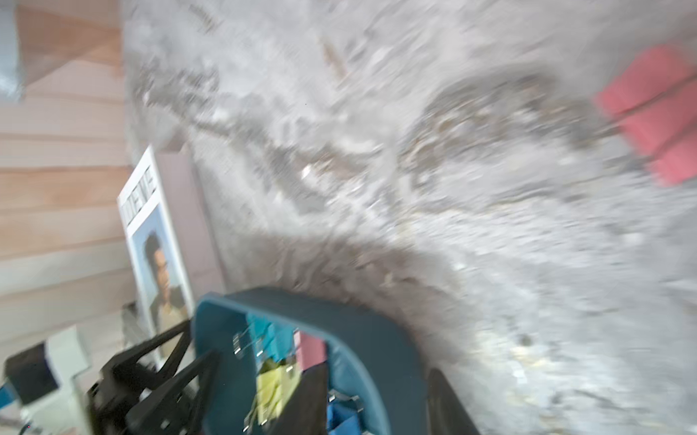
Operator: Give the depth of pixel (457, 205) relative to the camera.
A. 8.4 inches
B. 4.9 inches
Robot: A
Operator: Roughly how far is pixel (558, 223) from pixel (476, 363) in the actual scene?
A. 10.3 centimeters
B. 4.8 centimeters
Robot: A
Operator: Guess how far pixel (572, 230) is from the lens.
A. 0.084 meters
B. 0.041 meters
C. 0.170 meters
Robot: C
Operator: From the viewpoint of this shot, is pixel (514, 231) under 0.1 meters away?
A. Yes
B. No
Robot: B
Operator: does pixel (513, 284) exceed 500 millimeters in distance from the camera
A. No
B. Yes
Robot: A
